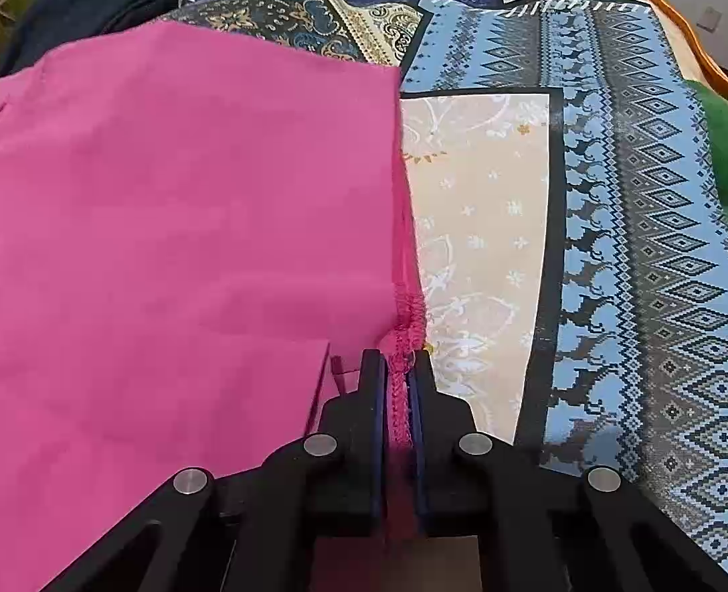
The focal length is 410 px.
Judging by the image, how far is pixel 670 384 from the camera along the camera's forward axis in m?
0.090

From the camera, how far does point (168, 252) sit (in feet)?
0.450

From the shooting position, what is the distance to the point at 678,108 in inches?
6.21

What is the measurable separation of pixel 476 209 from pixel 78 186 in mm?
171

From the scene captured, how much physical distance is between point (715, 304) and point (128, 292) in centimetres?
20.1

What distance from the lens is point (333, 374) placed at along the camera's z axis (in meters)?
0.122

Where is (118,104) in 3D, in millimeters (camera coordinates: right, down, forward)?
(-125, -92, 164)

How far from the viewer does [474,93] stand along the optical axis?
20.4 cm

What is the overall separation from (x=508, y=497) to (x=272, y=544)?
0.040m

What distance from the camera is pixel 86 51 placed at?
0.612ft

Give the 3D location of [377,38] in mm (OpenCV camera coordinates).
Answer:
(7, -172, 240)

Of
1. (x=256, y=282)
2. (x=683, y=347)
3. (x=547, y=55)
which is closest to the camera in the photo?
(x=683, y=347)

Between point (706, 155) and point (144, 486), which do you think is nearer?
point (144, 486)

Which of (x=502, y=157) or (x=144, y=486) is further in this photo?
(x=502, y=157)

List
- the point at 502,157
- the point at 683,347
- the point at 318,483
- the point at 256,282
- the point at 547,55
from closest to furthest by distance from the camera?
the point at 318,483, the point at 683,347, the point at 256,282, the point at 502,157, the point at 547,55

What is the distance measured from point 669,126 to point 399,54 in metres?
0.174

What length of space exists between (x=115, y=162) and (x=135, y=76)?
62 mm

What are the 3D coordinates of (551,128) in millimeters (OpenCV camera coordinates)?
(91, -81, 175)

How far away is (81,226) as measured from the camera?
136mm

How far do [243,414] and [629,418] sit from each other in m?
0.106

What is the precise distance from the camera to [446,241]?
15.5 cm

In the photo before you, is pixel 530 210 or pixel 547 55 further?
pixel 547 55

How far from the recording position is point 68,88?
17.0 centimetres
